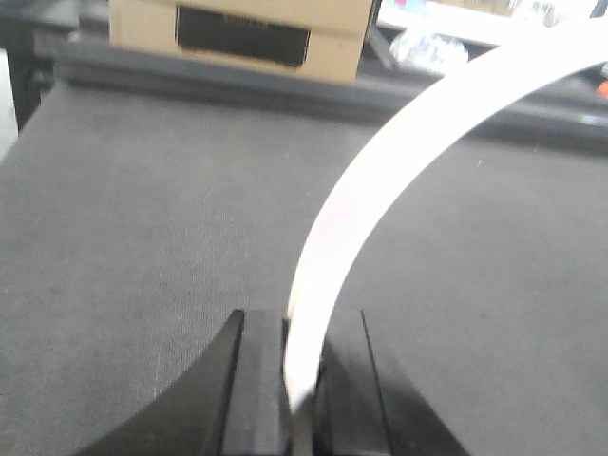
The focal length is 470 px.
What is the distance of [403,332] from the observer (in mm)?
522

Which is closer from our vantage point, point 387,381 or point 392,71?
point 387,381

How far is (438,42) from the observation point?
5.361 ft

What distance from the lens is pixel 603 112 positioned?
4.152ft

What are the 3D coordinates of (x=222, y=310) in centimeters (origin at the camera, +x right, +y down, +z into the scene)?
(-7.4, 10.9, 49.3)

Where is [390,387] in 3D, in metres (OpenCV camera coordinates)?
(0.018, 0.033, 0.084)

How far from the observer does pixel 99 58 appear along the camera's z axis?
2.643ft

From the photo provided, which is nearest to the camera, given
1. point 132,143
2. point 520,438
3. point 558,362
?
point 520,438

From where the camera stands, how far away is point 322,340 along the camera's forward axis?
9.5 cm

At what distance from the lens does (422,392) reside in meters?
0.464

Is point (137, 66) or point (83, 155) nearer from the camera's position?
point (83, 155)

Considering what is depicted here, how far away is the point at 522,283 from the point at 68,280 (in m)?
0.568

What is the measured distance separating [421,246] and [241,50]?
0.482 m

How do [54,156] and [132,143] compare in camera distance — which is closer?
[54,156]

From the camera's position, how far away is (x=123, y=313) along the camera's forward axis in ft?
1.525

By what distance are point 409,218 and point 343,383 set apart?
0.652 m

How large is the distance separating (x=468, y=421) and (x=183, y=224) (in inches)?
15.13

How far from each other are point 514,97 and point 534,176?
94.6 centimetres

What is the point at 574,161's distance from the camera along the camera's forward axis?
1022 millimetres

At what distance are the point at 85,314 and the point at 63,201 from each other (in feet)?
0.622

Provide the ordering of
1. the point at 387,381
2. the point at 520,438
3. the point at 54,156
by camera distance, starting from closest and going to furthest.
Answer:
1. the point at 387,381
2. the point at 520,438
3. the point at 54,156

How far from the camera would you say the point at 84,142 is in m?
0.701

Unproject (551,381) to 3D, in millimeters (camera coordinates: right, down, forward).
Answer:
(281, 190, 511)
